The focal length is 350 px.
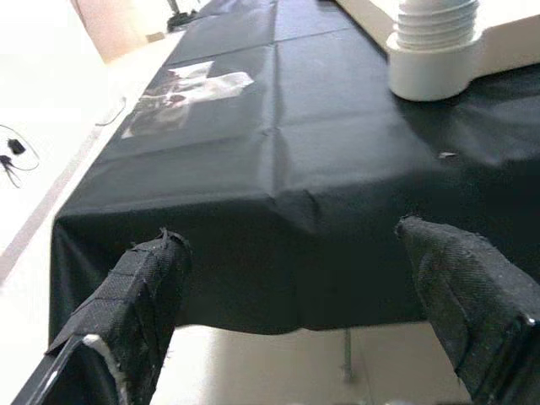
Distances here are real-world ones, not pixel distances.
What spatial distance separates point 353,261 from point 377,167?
58mm

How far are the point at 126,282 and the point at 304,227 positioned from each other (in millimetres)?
145

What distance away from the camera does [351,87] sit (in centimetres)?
28.7

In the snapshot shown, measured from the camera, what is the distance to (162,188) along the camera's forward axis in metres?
0.24

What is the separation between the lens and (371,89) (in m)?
0.28

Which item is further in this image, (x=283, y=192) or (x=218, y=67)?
(x=218, y=67)

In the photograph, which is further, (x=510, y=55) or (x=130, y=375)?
(x=510, y=55)

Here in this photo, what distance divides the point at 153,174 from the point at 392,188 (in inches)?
6.63

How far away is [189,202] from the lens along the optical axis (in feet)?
0.72

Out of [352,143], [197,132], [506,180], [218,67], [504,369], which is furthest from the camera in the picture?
[218,67]

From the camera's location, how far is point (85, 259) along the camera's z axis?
0.24 meters

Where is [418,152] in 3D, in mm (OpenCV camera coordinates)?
(87, -29, 203)

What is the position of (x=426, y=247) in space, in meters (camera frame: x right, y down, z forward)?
(0.040, 0.012, 0.087)

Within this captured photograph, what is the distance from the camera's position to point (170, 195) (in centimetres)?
23.0

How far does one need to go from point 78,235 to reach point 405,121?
237 millimetres

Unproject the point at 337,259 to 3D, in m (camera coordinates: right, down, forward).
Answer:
(0.041, 0.036, 0.210)

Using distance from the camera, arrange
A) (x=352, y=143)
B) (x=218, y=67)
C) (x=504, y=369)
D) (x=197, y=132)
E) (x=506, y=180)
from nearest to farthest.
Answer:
(x=504, y=369)
(x=506, y=180)
(x=352, y=143)
(x=197, y=132)
(x=218, y=67)

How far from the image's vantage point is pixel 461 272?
7.2cm

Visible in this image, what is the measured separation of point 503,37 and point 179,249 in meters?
0.26

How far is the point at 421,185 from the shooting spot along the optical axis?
0.19 meters

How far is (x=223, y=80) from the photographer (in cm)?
36.2

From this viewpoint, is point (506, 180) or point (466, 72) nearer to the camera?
point (506, 180)

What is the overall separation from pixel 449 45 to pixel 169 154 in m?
0.21
